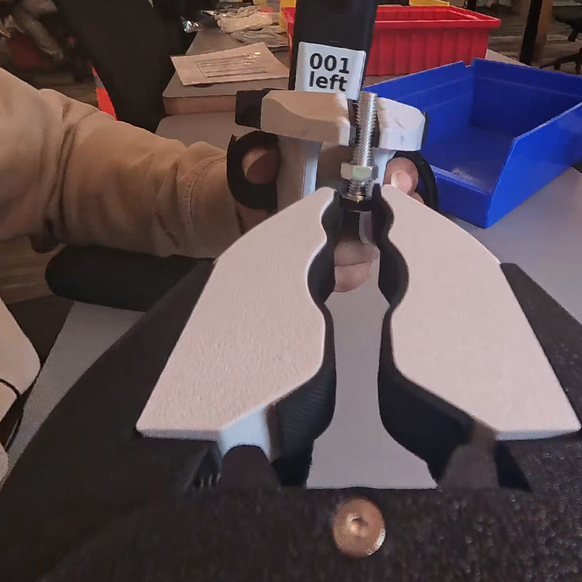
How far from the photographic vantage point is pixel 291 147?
0.534 feet

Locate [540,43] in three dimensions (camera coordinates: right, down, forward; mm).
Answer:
(2320, -2301, 3447)

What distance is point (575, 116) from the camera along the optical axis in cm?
40.7

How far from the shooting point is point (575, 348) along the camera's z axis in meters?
0.071

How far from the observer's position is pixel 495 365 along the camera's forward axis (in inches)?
2.81

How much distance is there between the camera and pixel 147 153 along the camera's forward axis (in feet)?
1.202

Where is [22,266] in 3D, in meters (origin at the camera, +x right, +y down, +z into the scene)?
(-0.895, -0.111, 1.671)

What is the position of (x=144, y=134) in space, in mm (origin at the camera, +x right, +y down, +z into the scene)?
(-122, -138, 383)

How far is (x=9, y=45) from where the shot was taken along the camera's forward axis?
13.128 feet

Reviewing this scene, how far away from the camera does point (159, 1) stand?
2887 mm

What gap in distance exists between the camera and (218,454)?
0.069m

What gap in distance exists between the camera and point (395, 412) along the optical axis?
76mm

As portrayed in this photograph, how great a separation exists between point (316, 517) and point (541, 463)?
31 millimetres

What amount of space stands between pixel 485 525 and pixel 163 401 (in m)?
0.048
